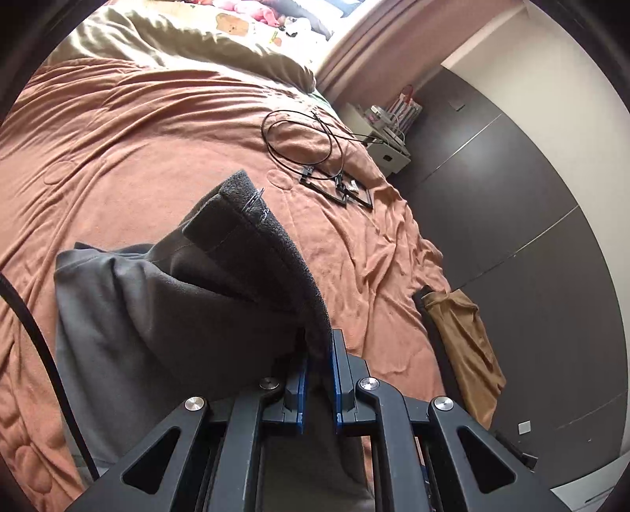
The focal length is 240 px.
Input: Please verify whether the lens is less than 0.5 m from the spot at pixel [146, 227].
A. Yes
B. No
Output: A. Yes
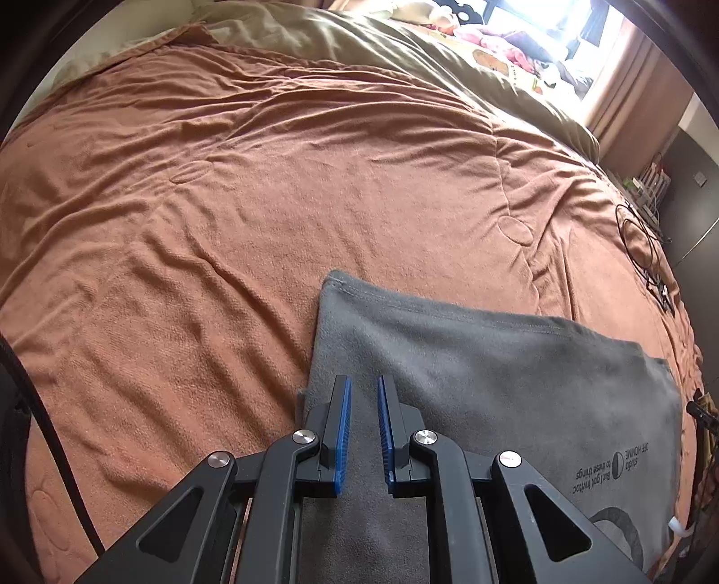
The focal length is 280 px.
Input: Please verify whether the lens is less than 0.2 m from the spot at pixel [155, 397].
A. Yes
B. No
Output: A. Yes
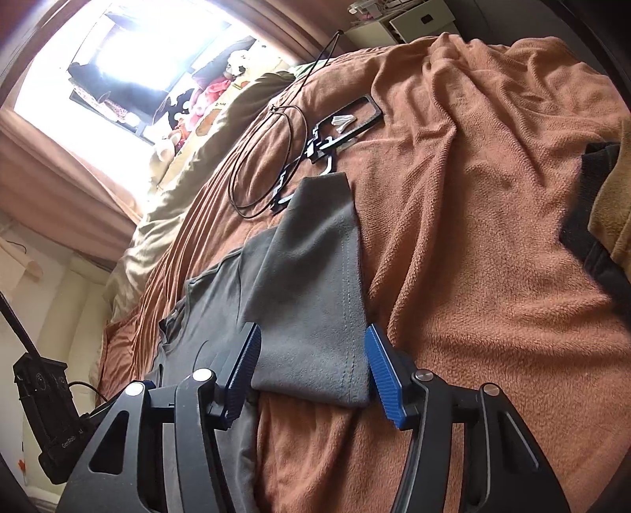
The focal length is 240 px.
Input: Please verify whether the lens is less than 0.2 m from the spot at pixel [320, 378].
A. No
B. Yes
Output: B. Yes
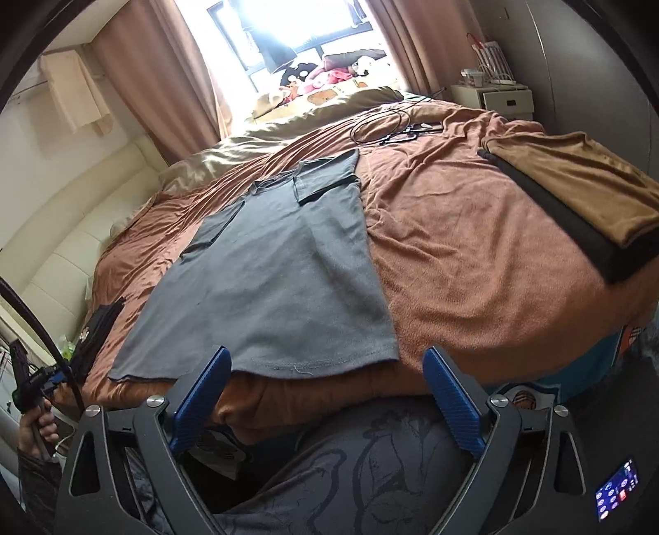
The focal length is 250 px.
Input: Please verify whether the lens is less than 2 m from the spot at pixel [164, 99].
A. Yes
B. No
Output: A. Yes
